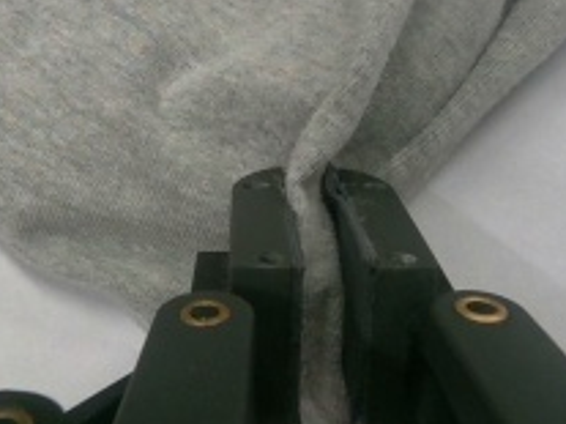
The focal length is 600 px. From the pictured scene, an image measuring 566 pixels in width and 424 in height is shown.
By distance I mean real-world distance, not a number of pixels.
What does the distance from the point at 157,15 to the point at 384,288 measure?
6.6cm

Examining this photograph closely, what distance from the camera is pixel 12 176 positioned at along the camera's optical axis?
9.9 cm

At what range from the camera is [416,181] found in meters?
0.107

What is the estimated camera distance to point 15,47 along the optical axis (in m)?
0.105

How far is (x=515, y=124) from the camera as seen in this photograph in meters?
0.120

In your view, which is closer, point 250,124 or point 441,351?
point 441,351

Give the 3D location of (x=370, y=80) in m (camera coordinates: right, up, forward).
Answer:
(0.014, 0.020, 0.094)

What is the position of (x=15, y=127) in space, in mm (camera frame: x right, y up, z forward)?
(-46, 15, 101)

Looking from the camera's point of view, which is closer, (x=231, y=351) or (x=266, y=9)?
(x=231, y=351)

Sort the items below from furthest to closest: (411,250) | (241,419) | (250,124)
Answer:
(250,124) > (411,250) > (241,419)

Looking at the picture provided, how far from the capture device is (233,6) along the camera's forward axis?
0.107 metres

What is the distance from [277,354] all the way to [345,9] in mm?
60

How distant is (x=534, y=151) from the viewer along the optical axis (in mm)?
116

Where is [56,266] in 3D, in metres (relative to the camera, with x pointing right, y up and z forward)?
(-0.040, -0.010, 0.103)

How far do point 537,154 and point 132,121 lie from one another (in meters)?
0.076

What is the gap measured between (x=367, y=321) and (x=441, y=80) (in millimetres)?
50

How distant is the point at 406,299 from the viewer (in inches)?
2.81

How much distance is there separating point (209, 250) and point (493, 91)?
5.8 centimetres

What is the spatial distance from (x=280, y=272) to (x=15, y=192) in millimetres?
54

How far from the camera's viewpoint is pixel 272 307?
7.1 cm

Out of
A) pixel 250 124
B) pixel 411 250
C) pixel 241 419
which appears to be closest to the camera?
pixel 241 419

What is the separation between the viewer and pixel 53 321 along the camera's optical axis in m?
0.114
